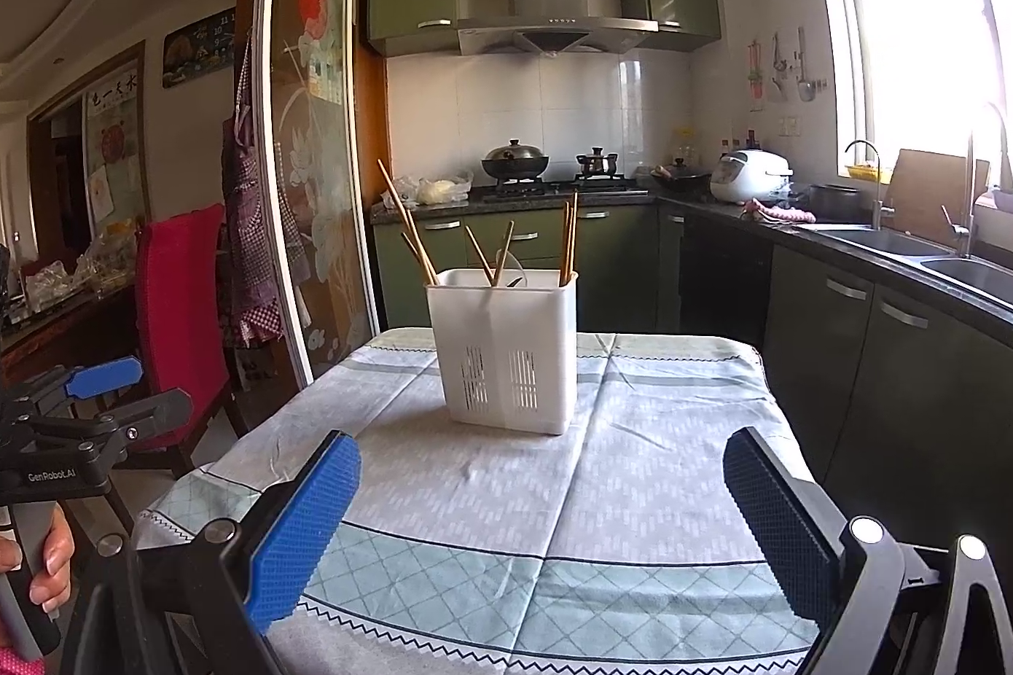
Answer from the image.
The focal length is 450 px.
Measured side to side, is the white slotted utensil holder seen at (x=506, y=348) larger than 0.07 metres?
Yes
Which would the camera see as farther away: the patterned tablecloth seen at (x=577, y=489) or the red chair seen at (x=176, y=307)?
The red chair
